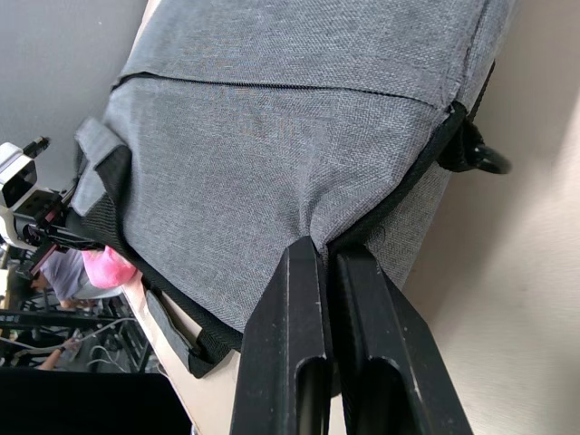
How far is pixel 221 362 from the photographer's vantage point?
0.254m

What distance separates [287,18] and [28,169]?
1.035 feet

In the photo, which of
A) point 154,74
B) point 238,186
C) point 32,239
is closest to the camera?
point 238,186

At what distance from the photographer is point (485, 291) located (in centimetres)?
12.9

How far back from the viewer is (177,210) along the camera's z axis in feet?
0.534

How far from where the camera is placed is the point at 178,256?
0.157m

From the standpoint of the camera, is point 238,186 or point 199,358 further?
point 199,358

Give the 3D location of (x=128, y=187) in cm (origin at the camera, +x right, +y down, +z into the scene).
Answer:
(-9.7, -1.7, 21.3)

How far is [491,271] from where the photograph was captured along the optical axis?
128 mm

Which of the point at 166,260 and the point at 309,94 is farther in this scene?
the point at 166,260

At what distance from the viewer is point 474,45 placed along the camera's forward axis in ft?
0.294

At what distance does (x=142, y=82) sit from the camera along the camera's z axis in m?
0.208

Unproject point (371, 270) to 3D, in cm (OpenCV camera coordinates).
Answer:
(1.7, 1.1, 7.4)

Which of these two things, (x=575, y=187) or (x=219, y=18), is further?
(x=219, y=18)

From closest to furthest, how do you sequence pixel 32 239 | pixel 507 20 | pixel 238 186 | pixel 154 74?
pixel 507 20
pixel 238 186
pixel 154 74
pixel 32 239

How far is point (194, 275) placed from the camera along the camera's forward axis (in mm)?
144

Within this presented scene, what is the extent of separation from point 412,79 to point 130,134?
0.608 ft

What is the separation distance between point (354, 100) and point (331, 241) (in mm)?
41

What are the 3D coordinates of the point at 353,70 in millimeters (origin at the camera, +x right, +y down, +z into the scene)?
(19, -42, 102)

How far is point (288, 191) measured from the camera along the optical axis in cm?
11.3

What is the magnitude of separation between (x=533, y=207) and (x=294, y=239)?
3.38 inches

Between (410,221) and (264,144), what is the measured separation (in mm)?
56

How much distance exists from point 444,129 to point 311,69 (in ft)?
0.162
